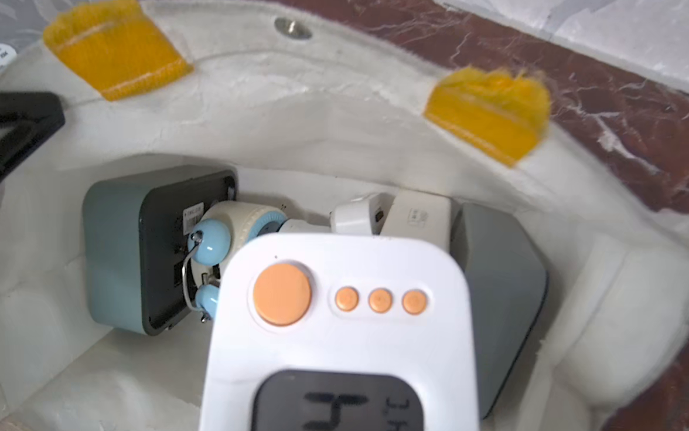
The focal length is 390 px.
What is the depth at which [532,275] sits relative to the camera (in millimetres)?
217

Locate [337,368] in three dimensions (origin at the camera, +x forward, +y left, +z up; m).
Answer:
(0.086, 0.002, -0.032)

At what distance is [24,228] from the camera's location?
20.0 cm

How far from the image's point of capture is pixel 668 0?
1.496 feet

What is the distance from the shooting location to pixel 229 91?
18.2 centimetres

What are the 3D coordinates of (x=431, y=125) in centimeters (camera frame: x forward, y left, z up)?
(15.1, -3.2, 3.0)

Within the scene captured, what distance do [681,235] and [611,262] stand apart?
1.23 inches

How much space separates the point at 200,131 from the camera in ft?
0.694

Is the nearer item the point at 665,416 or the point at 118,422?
the point at 118,422

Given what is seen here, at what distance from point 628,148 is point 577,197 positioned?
1.229 feet

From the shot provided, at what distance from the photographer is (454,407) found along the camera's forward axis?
0.272 ft

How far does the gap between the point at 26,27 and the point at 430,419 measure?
2.406 feet

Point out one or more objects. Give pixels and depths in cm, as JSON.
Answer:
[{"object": "canvas bag", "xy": [298, 77], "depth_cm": 17.3}, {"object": "white digital alarm clock", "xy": [341, 314], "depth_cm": 9.1}]

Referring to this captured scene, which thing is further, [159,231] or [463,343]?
[159,231]

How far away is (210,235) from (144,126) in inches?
4.40

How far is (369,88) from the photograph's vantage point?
155 millimetres

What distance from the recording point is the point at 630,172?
1.391 feet

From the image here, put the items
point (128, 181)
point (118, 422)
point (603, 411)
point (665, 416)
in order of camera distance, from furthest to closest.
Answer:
1. point (665, 416)
2. point (128, 181)
3. point (118, 422)
4. point (603, 411)
